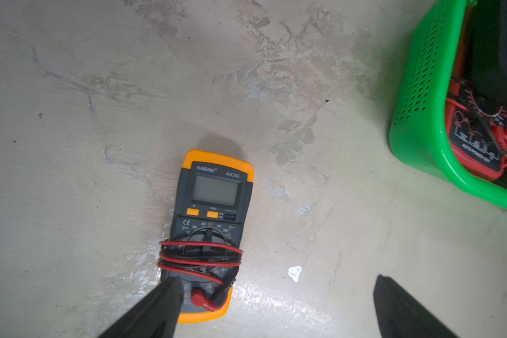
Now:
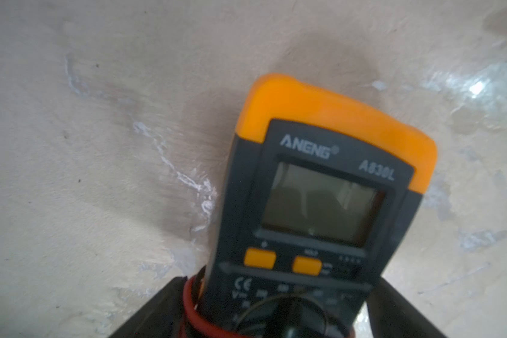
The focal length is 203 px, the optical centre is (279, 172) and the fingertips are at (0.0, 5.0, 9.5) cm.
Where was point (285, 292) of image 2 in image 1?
[204, 225]
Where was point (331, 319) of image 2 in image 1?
[227, 240]
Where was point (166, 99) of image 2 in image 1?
[153, 161]
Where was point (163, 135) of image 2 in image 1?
[150, 177]
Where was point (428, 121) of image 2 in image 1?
[268, 160]
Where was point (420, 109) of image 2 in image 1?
[263, 156]
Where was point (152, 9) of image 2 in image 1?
[150, 127]
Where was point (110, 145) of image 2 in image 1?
[120, 185]
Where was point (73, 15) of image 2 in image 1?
[112, 130]
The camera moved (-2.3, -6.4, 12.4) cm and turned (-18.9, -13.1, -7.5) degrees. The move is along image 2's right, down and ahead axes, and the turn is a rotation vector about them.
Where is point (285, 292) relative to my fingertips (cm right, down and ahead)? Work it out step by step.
Match in image 1: (204, 225)
Lens distortion: small
Without the rotation = (204, 225) rotated by (18.9, 13.1, 7.5) degrees = (253, 149)
Shift in y = 149 - 292 = -143 px
Pixels from centre = 149 - 172 = -23 px
Depth = (focal length × move down - pixels from centre × move ahead) / shift = (203 × (-6.4) - (-23) × 12.4) / (-143) = (-1299.2 - (-285.2)) / (-143) = -1014 / (-143) = 7.1 cm
Right of the camera ≈ 0.2 cm
Down from the camera ≈ 4.0 cm
Offset = (right, down, depth) - fingertips = (0.2, 4.0, 7.1) - (0.0, 5.0, 9.5) = (0.2, -1.0, -2.4) cm
Would closing now pinch that exact spot? no
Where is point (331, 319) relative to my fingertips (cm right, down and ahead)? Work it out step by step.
Match in image 1: (227, 240)
Lens distortion: small
Without the rotation = (227, 240) rotated by (18.9, 13.1, 7.5) degrees = (273, 166)
Shift in y = 166 - 319 = -153 px
Pixels from centre = 166 - 172 = -6 px
Depth = (focal length × move down - pixels from centre × move ahead) / shift = (203 × (-6.4) - (-6) × 12.4) / (-153) = (-1299.2 - (-74.4)) / (-153) = -1224.8 / (-153) = 8.0 cm
Right of the camera ≈ 2.1 cm
Down from the camera ≈ 5.5 cm
Offset = (right, down, depth) - fingertips = (2.1, 5.5, 8.0) - (0.0, 5.0, 9.5) = (2.1, 0.5, -1.5) cm
Would closing now pinch that exact spot? maybe
